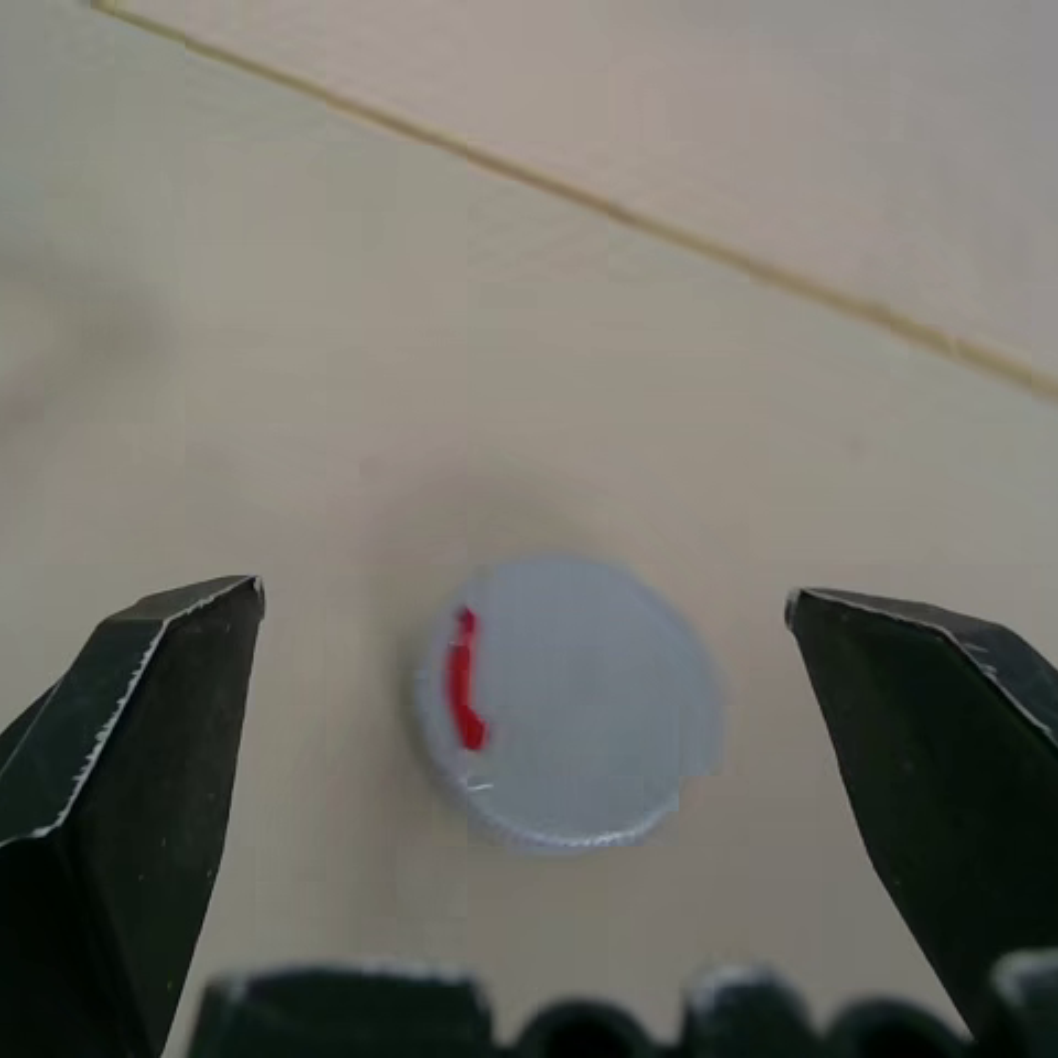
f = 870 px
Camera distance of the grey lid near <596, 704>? 14.9 centimeters
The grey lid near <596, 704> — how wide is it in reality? 5.2 centimeters
